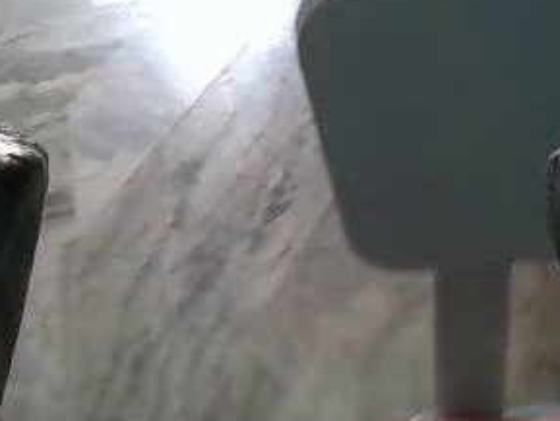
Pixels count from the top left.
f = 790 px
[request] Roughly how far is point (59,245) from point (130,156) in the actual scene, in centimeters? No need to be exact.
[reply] around 20cm
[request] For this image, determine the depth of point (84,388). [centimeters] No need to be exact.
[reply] around 102cm
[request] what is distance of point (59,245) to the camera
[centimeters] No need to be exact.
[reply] around 118cm
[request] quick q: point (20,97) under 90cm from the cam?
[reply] no
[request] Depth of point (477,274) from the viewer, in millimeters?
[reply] around 500mm
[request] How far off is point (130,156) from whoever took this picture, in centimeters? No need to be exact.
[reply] around 129cm
